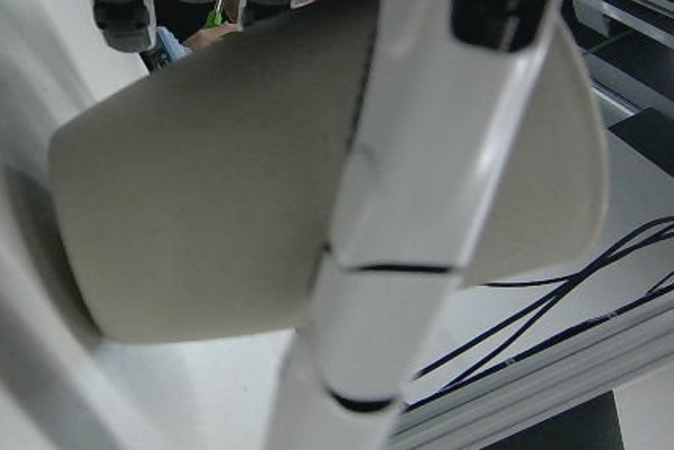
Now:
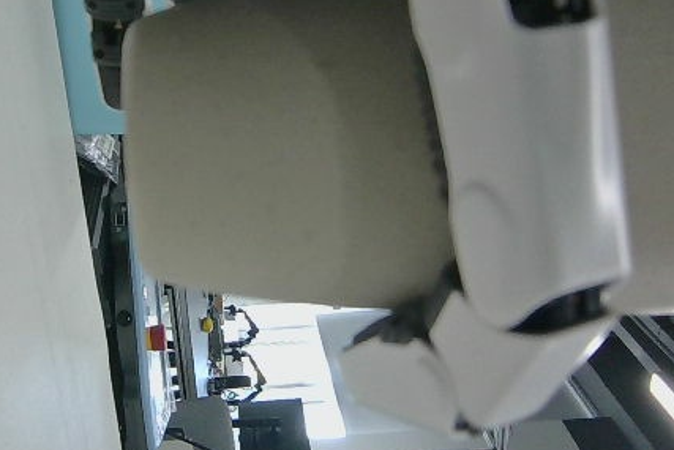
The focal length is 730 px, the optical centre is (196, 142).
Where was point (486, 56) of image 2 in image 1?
moved
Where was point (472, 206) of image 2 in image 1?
moved
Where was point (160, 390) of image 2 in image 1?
hidden
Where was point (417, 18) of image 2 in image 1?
moved
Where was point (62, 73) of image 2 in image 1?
out of view
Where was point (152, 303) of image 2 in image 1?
hidden
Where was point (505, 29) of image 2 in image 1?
moved
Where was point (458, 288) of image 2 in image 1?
on the gripper
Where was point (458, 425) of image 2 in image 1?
on the gripper
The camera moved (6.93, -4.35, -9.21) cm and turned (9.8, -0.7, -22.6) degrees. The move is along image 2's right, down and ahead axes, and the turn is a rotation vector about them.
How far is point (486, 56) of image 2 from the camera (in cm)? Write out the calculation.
Same point in image 1: it moved, so can't triangulate
Estimated depth ≈ 7.5 cm
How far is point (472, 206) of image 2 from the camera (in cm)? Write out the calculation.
Same point in image 1: it moved, so can't triangulate
Estimated depth ≈ 8.1 cm
